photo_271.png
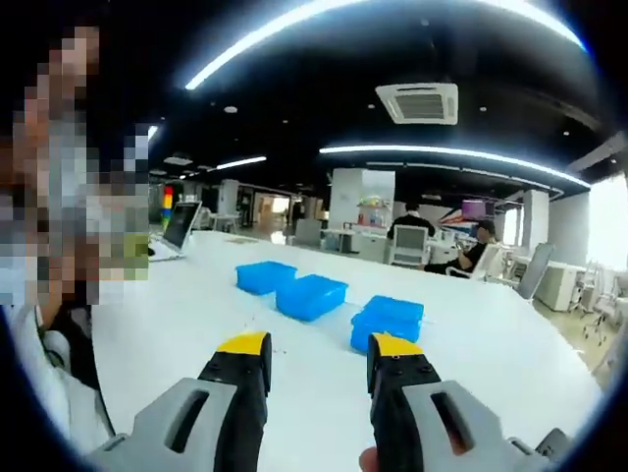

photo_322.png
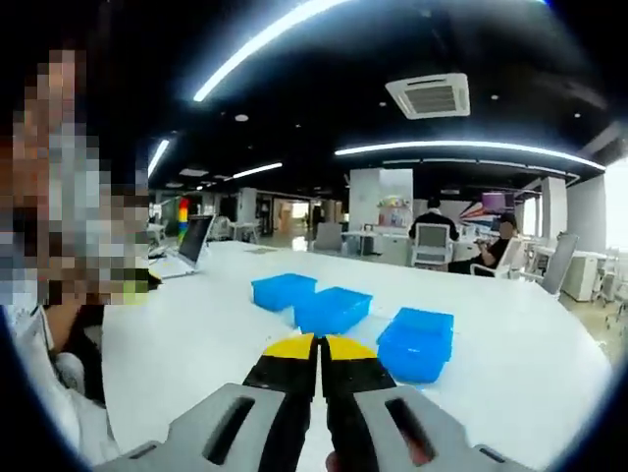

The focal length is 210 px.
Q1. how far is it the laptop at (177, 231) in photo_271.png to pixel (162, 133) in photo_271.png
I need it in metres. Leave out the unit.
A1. 4.11

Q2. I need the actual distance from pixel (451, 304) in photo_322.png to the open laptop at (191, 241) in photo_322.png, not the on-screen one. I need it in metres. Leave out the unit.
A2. 1.09

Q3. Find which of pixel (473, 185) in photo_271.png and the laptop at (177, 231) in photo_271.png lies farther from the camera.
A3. pixel (473, 185) in photo_271.png

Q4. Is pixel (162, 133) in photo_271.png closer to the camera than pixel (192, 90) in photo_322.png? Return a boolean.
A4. False

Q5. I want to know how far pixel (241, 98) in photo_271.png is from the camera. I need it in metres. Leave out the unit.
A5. 2.38

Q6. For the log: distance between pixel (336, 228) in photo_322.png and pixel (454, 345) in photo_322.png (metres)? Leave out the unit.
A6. 3.34

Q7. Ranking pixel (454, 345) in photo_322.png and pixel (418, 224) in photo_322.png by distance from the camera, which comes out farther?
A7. pixel (418, 224) in photo_322.png

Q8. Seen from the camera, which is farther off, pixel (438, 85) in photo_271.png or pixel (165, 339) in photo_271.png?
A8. pixel (438, 85) in photo_271.png

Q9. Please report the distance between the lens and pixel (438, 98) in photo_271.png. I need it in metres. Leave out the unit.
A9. 1.62

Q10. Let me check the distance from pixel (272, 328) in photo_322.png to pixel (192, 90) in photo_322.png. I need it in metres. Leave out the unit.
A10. 3.00

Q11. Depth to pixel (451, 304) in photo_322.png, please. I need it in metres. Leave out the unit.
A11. 0.52

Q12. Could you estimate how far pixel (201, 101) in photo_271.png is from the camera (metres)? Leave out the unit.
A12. 2.33

